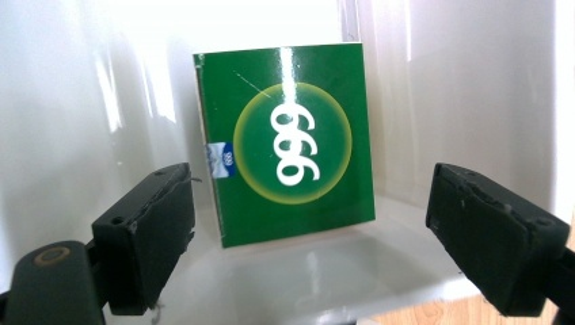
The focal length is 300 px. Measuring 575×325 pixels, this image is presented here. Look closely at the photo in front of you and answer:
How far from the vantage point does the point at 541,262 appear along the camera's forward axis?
0.062 m

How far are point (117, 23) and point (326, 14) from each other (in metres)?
0.134

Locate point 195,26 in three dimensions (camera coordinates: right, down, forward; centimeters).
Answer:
(-5.8, -8.7, 18.8)

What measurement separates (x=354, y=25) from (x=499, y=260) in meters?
0.184

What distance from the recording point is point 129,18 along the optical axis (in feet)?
0.589

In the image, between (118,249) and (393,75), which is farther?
(393,75)

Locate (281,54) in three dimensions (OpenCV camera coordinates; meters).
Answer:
(-0.002, -0.048, 0.132)

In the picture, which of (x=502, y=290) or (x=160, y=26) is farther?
(x=160, y=26)

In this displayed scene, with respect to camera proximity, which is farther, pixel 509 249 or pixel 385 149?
pixel 385 149

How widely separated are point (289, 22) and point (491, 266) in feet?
0.597

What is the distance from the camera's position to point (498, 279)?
0.228ft

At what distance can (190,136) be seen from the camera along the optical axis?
0.196m

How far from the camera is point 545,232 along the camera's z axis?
60mm

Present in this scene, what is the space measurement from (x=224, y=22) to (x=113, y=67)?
0.246ft

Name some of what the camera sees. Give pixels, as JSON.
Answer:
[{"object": "green box", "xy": [288, 138]}]

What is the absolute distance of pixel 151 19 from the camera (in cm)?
18.2

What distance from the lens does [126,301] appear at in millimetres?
69

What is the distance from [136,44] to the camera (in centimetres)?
18.2
